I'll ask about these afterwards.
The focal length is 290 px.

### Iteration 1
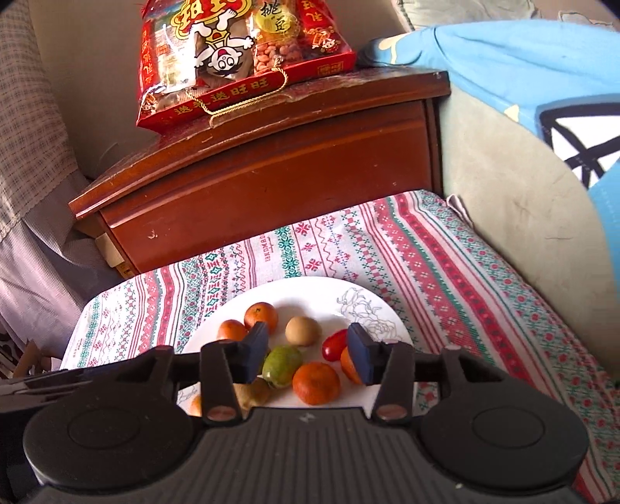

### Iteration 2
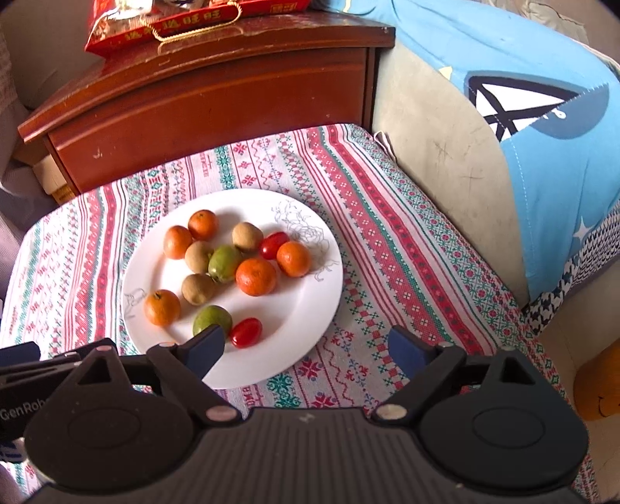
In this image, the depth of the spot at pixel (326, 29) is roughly 9.9 inches.
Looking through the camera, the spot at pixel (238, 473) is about 1.5 inches away.
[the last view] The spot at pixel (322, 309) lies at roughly 8.8 inches from the camera.
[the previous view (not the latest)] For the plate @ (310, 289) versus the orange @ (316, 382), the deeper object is the plate.
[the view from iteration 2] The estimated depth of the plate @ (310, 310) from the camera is 8.9 inches.
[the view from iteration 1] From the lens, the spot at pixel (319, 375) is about 7.3 inches away.
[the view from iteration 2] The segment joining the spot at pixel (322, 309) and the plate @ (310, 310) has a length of 0.4 inches.
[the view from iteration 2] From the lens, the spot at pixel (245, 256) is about 10.1 inches away.
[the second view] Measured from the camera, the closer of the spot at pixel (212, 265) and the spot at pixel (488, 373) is the spot at pixel (488, 373).
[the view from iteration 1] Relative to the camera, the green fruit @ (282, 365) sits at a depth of 8.0 inches.
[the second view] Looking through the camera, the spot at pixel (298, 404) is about 7.6 inches away.
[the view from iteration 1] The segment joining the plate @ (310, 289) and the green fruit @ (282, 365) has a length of 3.5 inches.
